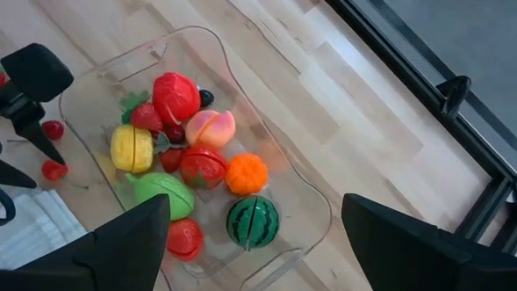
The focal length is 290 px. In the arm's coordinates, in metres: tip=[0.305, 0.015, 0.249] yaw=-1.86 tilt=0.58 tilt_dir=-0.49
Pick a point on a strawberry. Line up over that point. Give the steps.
Strawberry: at (171, 156)
Spot straight below the gripper: (219, 214)
Offset right in the picture ~ -0.059 m
Offset up in the picture ~ 0.064 m
Picture right, in the arm's axes = (cos(yaw), sin(yaw)) = (cos(-1.86), sin(-1.86)) = (-0.285, -0.958)
Picture up, in the arm's axes = (-sin(yaw), cos(yaw)) = (0.958, -0.285)
Move = offset right * picture right + offset up * picture up = -0.059 * (-0.285, -0.958) + 0.064 * (0.958, -0.285) = (0.078, 0.038) m
Goal = tip + move = (0.305, 0.015) + (0.078, 0.038) = (0.383, 0.053) m
Length of the move = sqrt(0.078**2 + 0.038**2) = 0.087 m
Lined up before moving (within 0.02 m)? 0.087 >= 0.02, so no
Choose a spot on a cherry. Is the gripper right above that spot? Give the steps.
Cherry: at (52, 127)
Spot straight below the gripper: (219, 214)
Offset right in the picture ~ -0.200 m
Offset up in the picture ~ 0.099 m
Picture right, in the arm's axes = (cos(yaw), sin(yaw)) = (cos(-1.86), sin(-1.86)) = (-0.285, -0.958)
Picture up, in the arm's axes = (-sin(yaw), cos(yaw)) = (0.958, -0.285)
Move = offset right * picture right + offset up * picture up = -0.200 * (-0.285, -0.958) + 0.099 * (0.958, -0.285) = (0.152, 0.163) m
Goal = tip + move = (0.305, 0.015) + (0.152, 0.163) = (0.457, 0.178) m
Length of the move = sqrt(0.152**2 + 0.163**2) = 0.223 m
Lined up (within 0.02 m)? 0.223 >= 0.02, so no
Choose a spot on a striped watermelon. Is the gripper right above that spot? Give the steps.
Striped watermelon: at (253, 219)
Spot straight below the gripper: (219, 214)
Offset right in the picture ~ 0.033 m
Offset up in the picture ~ -0.005 m
Picture right, in the arm's axes = (cos(yaw), sin(yaw)) = (cos(-1.86), sin(-1.86)) = (-0.285, -0.958)
Picture up, in the arm's axes = (-sin(yaw), cos(yaw)) = (0.958, -0.285)
Move = offset right * picture right + offset up * picture up = 0.033 * (-0.285, -0.958) + (-0.005) * (0.958, -0.285) = (-0.014, -0.030) m
Goal = tip + move = (0.305, 0.015) + (-0.014, -0.030) = (0.291, -0.015) m
Length of the move = sqrt((-0.014)**2 + (-0.030)**2) = 0.033 m
Lined up (within 0.02 m)? 0.033 >= 0.02, so no
